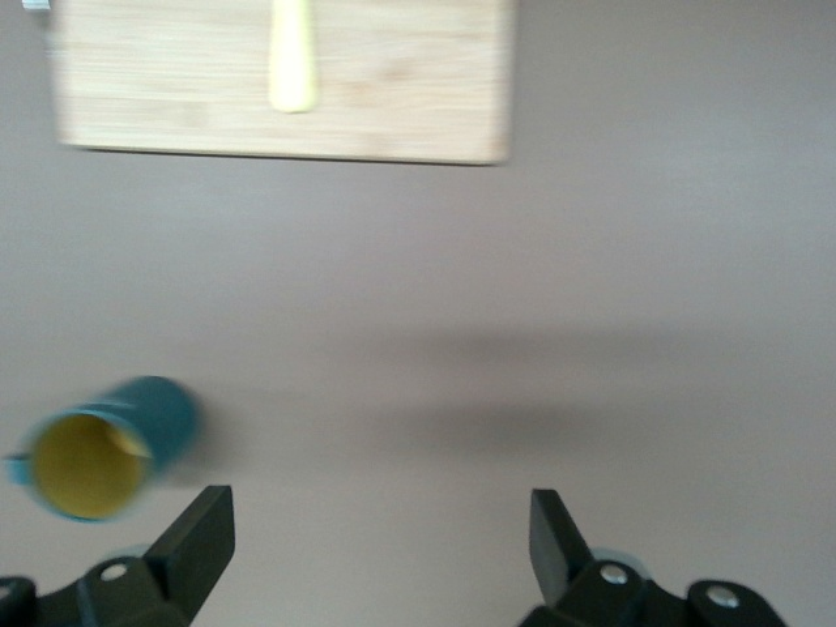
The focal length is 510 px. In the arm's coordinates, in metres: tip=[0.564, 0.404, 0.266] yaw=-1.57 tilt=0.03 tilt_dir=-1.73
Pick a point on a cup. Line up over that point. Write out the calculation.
Cup: pixel (101, 447)
Going straight down, the gripper lands at: (396, 347)
Gap right in the image ≈ -0.236 m
Gap up in the image ≈ -0.071 m
Image right, in the arm's axes = (cos(yaw), sin(yaw)) = (cos(-1.57), sin(-1.57)) = (0.001, -1.000)
Image up, in the arm's axes = (-sin(yaw), cos(yaw)) = (1.000, 0.001)
Move = gap right * image right + gap up * image up = -0.236 * (0.001, -1.000) + (-0.071) * (1.000, 0.001) = (-0.071, 0.236) m
New position = tip + move = (0.564, 0.404) + (-0.071, 0.236) = (0.493, 0.640) m
Distance to move = sqrt((-0.071)^2 + 0.236^2) = 0.246 m
Already lined up (within 0.02 m)? 0.246 >= 0.02, so no
